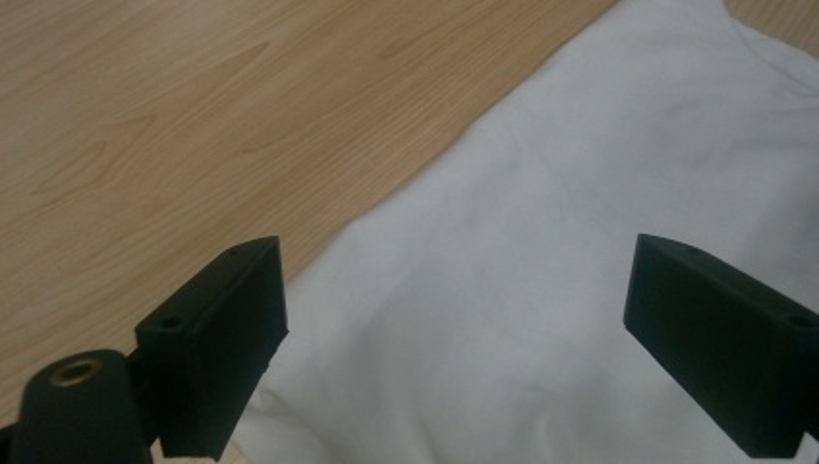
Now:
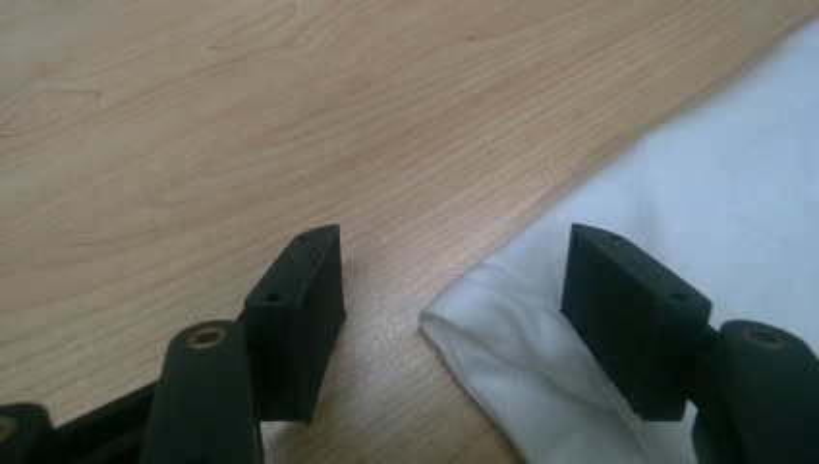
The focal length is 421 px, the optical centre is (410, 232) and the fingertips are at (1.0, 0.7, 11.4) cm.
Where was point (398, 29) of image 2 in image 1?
[189, 152]
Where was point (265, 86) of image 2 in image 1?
[79, 220]
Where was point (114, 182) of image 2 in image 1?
out of view
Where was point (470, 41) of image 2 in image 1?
[245, 154]
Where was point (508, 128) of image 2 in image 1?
[270, 225]
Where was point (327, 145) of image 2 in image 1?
[128, 264]
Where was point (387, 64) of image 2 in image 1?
[179, 185]
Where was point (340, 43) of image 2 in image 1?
[141, 172]
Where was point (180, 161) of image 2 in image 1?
[9, 297]
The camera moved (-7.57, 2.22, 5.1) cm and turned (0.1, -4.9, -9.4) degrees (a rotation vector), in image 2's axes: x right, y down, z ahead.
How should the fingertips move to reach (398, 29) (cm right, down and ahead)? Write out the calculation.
Same point in image 1: (189, 152)
Lens distortion: small
With the camera's turn undone = (189, 152) rotated by (-0.1, 4.9, 9.4) degrees = (248, 125)
Shift in x = 248 - 398 = -150 px
Pixels from centre = 248 - 410 = -162 px
Depth = (focal length * move right - pixels from centre * move ahead) / shift = (421 * (-7.57) - (-162) * 5.1) / (-150) = (-3186.97 - (-826.2)) / (-150) = -2360.77 / (-150) = 15.7 cm
Right of the camera = (x - centre x) * depth / focal length = (398 - 410) * 15.7 / 421 = -0.4 cm
Down from the camera = (y - centre y) * depth / focal length = (29 - 232) * 15.7 / 421 = -7.6 cm
Offset = (right, down, depth) - fingertips = (-0.4, -7.6, 15.7) - (1.0, 0.7, 11.4) = (-1.4, -8.3, 4.3) cm
Is that point where the fingertips would close? no
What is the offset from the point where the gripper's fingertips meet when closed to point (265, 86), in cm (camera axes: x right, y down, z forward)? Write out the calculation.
Same point in image 1: (79, 220)
Lens distortion: small
With the camera's turn undone = (79, 220) rotated by (-0.1, 4.9, 9.4) degrees = (139, 174)
Shift in x = 139 - 265 = -126 px
Pixels from centre = 139 - 410 = -271 px
Depth = (focal length * move right - pixels from centre * move ahead) / shift = (421 * (-7.57) - (-271) * 5.1) / (-126) = (-3186.97 - (-1382.1)) / (-126) = -1804.87 / (-126) = 14.3 cm
Right of the camera = (x - centre x) * depth / focal length = (265 - 410) * 14.3 / 421 = -4.9 cm
Down from the camera = (y - centre y) * depth / focal length = (86 - 232) * 14.3 / 421 = -5.0 cm
Offset = (right, down, depth) - fingertips = (-4.9, -5.0, 14.3) - (1.0, 0.7, 11.4) = (-5.9, -5.7, 2.9) cm
Is that point where the fingertips would close? no
